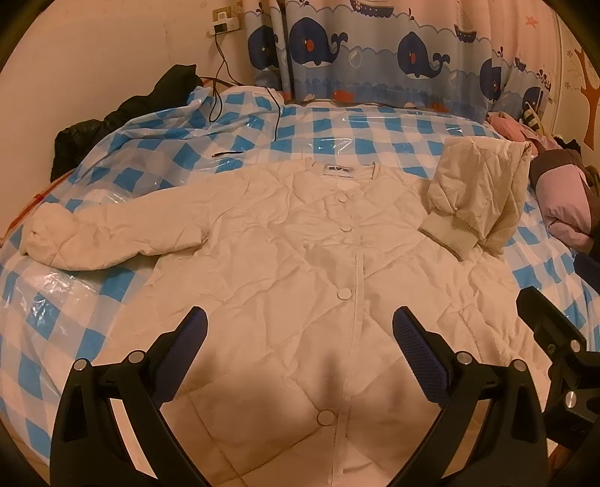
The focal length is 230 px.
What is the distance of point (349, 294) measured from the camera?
248 millimetres

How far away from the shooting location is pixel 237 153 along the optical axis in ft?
1.81

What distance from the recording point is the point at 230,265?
300 millimetres

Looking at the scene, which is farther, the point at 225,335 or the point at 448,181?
the point at 448,181

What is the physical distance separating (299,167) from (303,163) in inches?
0.86

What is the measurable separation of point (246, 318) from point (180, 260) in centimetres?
15.5

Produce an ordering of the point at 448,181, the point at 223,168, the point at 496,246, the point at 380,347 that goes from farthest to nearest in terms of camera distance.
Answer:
the point at 223,168 → the point at 448,181 → the point at 496,246 → the point at 380,347

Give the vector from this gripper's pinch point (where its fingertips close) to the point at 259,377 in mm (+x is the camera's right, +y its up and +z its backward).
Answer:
(-35, -88, -53)

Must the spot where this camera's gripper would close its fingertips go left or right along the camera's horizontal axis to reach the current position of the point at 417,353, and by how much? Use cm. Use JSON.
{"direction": "right", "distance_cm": 5.2}

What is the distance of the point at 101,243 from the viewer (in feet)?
0.93

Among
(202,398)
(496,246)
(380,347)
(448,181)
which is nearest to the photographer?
(202,398)

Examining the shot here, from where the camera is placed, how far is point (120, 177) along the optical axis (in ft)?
1.25

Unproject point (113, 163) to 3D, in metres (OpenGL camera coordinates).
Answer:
(-0.442, 0.192, -0.391)

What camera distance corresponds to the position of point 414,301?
23.3 centimetres

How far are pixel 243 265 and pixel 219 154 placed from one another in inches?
14.66

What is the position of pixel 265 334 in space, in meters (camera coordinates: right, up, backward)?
(-0.033, -0.092, -0.218)

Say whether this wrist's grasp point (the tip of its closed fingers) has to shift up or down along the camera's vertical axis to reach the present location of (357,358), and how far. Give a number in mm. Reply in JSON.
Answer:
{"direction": "down", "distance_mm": 74}

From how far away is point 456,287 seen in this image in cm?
23.5

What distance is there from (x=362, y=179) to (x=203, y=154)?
383mm

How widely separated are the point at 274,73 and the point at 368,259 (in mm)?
924

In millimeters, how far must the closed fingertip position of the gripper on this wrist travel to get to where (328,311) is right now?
115

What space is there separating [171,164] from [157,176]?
0.05 metres

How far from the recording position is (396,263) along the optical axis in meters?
0.28

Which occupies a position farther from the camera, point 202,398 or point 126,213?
point 126,213

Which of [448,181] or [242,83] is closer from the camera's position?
[448,181]

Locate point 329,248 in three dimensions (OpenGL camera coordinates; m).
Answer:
(0.041, -0.007, -0.303)

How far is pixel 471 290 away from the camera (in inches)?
8.79
